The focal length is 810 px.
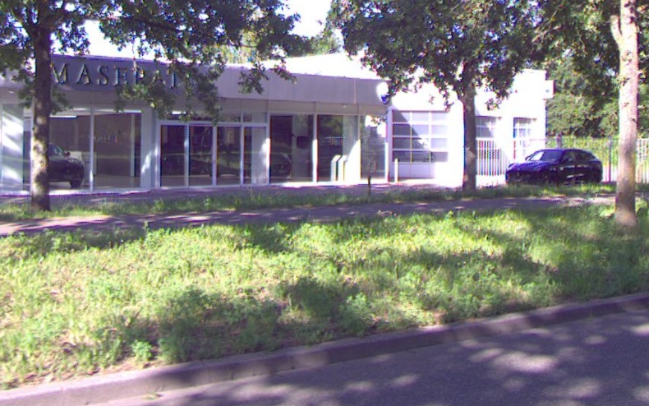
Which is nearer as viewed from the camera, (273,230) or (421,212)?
(273,230)

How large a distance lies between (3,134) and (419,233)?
2005 centimetres

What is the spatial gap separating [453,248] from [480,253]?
0.31m

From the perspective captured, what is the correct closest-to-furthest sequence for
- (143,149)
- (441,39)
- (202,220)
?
1. (202,220)
2. (441,39)
3. (143,149)

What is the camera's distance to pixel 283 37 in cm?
1566

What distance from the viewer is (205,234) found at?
1037cm

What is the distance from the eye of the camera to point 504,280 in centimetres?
813

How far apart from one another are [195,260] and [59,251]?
1552mm

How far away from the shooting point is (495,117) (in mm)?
54337

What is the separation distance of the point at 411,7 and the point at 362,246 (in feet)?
19.4

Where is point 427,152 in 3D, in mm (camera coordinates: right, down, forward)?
(5283, -2621, 44143)

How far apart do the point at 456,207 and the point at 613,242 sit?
12.9ft

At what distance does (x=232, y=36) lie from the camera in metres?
16.3

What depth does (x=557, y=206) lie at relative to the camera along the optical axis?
595 inches

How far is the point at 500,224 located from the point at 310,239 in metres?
3.24

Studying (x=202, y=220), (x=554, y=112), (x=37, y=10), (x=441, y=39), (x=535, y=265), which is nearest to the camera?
(x=535, y=265)

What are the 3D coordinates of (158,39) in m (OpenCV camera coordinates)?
(-4.06, -3.83, 19.23)

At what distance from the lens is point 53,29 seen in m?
18.0

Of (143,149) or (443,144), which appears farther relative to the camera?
(443,144)

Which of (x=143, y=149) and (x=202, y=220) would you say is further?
(x=143, y=149)

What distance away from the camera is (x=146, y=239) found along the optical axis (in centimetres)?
964

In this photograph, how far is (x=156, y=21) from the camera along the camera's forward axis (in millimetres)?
16509

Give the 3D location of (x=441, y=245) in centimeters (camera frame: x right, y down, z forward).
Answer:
(138, 48, 1036)
